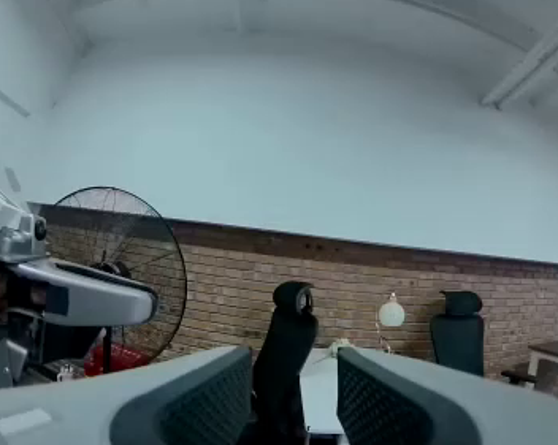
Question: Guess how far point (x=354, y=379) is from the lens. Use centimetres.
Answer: ~8.0 cm.

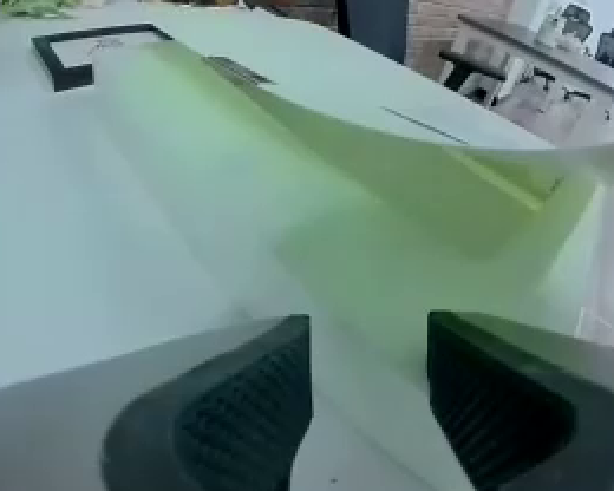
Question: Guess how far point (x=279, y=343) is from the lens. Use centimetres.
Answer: ~9.2 cm.

